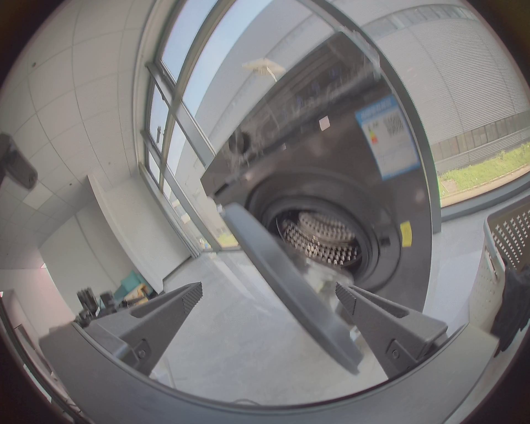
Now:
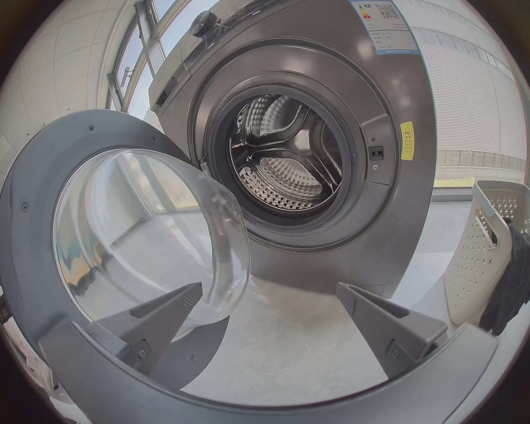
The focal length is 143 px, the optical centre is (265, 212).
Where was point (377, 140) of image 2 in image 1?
[384, 233]
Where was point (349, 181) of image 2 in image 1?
[367, 258]
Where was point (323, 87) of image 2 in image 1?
[343, 204]
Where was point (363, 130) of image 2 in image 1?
[374, 229]
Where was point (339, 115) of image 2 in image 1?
[355, 221]
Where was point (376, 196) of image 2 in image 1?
[388, 266]
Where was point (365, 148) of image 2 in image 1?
[376, 239]
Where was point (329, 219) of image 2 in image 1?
[357, 279]
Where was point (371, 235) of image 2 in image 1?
[389, 288]
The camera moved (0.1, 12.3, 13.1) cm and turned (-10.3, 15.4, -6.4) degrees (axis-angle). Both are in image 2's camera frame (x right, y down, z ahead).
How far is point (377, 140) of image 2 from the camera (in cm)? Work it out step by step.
Match in image 1: (384, 233)
Lens distortion: too large to triangulate
Depth by eye ≈ 15.9 cm
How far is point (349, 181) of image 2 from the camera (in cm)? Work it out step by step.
Match in image 1: (367, 258)
Lens distortion: too large to triangulate
Depth by eye ≈ 21.7 cm
